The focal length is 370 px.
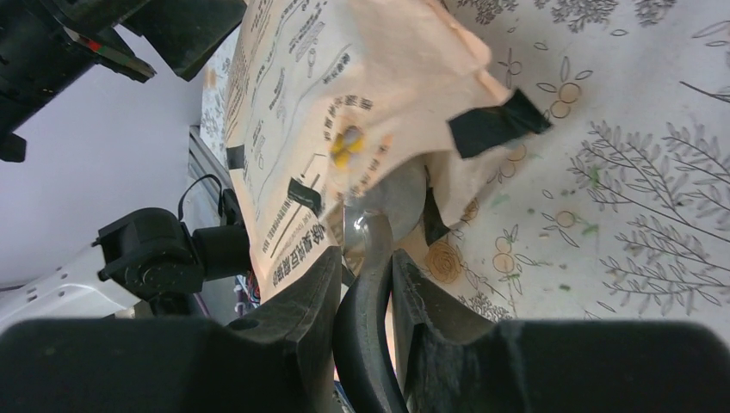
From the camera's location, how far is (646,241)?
0.153 metres

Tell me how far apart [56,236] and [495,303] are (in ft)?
2.319

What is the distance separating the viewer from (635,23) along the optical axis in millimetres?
148

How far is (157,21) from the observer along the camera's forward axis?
0.277 m

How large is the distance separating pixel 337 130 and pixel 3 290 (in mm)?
750

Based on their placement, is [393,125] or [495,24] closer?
[393,125]

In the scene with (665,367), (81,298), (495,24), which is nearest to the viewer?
(665,367)

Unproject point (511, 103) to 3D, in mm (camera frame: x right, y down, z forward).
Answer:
(54, -41, 141)

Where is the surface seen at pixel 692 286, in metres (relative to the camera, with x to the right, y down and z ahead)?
(0.126, 0.030, 0.143)

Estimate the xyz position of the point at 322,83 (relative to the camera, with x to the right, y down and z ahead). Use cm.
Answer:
(-2.1, -5.7, 16.6)

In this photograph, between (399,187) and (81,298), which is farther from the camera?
(81,298)

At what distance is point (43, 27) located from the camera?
0.717ft

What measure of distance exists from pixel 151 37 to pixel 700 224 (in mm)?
351

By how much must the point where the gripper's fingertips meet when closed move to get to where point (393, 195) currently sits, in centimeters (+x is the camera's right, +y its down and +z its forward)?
(1.1, -2.5, 0.9)

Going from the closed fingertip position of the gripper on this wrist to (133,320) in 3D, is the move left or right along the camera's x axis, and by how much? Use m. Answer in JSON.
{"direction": "left", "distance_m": 0.021}

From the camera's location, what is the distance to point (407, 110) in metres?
0.148

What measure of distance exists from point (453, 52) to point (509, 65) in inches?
2.34

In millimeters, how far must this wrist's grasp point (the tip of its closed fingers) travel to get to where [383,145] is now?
45

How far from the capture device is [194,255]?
0.397 metres

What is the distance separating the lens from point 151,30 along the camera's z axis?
10.97 inches

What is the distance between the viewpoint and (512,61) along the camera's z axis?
18.9 cm

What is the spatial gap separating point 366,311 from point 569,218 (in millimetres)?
119

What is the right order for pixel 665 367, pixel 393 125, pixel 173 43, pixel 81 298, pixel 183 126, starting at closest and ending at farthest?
pixel 665 367 < pixel 393 125 < pixel 173 43 < pixel 81 298 < pixel 183 126

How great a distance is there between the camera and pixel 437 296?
9.4cm

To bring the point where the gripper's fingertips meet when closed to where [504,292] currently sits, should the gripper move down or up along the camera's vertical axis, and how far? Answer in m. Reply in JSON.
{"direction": "down", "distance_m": 0.027}

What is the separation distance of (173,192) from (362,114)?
651 mm

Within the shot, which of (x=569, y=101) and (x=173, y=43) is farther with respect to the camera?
(x=173, y=43)
